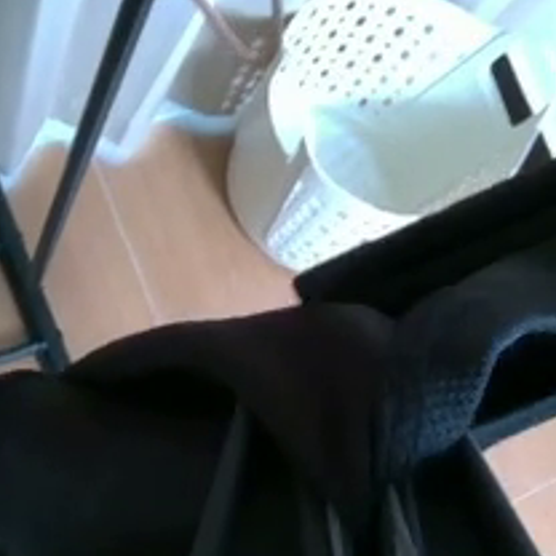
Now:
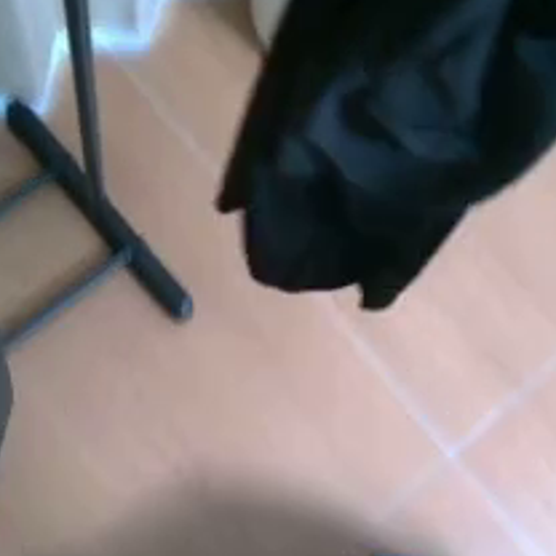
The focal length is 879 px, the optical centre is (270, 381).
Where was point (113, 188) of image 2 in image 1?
[51, 280]
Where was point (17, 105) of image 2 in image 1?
out of view
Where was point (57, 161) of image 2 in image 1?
[5, 236]
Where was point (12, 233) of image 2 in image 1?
out of view
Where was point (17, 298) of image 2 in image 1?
out of view
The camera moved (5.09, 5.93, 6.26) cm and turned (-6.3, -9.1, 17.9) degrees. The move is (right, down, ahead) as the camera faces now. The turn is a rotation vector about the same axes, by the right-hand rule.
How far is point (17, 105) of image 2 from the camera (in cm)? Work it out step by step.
Same point in image 1: out of view, so can't triangulate
Estimated depth ≈ 127.5 cm
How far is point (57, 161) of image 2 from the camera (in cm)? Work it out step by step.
Same point in image 1: (5, 236)
Lens distortion: small
Without the rotation = (5, 236) rotated by (6.3, 9.1, -17.9) degrees = (100, 210)
Disparity in y = 210 − 161 = 49 px
Pixels from centre = 210 − 381 = -171 px
Depth = (focal length × move down − pixels from centre × move ahead) ÷ disparity = (879 × 5.93 − (-171) × 6.26) ÷ 49 = (5212.47 − (-1070.46)) ÷ 49 = 6282.93 ÷ 49 = 128.2 cm
